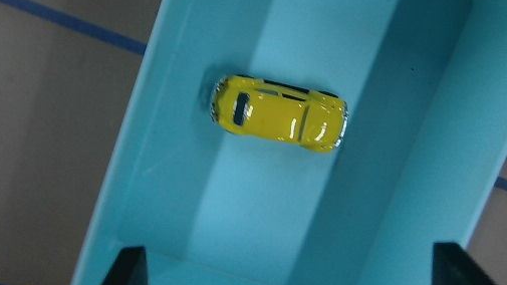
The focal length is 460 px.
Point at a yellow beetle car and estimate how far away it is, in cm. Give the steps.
Location: (260, 107)
Edges: (212, 99), (345, 126)
Size in the image = sqrt((345 - 212)^2 + (126 - 99)^2) = 136 px
True size ≈ 11.0 cm
Depth = focal length * true size / size in the image = 460 * 11.0 / 136 = 37.2 cm
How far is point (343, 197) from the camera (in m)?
0.412
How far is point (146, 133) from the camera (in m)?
0.387
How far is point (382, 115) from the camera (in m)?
0.401
